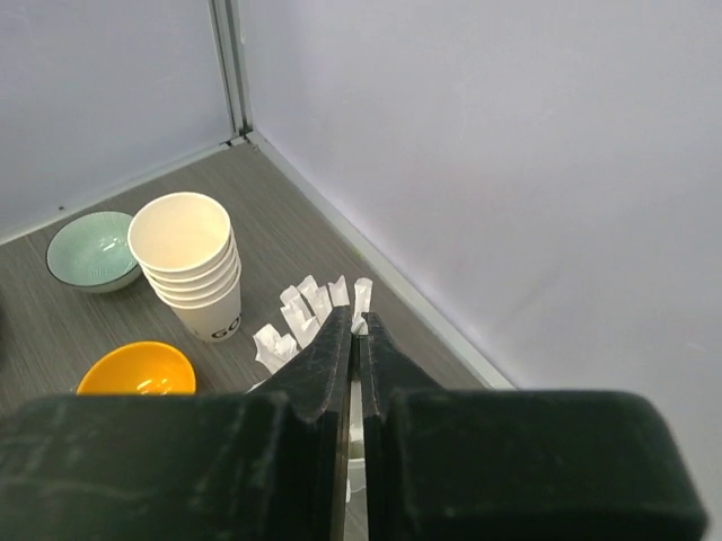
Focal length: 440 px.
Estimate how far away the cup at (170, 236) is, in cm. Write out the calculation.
Actual span: about 8.8 cm
Edge pixels: (129, 241), (231, 230)
Span in the image = sqrt((231 - 129)^2 + (241 - 230)^2) = 103 px
Distance = focal length * actual span / span in the image = 440 * 8.8 / 103 = 37.6 cm
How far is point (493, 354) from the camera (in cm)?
55.7
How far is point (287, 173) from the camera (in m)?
0.71
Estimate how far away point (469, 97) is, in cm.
38.7
